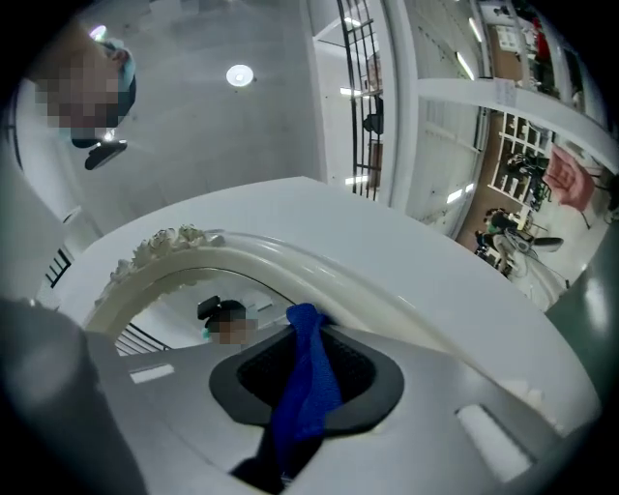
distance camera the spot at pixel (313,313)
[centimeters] Close to 10.8cm.
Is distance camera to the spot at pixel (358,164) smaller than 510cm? yes
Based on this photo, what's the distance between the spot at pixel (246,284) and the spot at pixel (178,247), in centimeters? approx 13.7cm
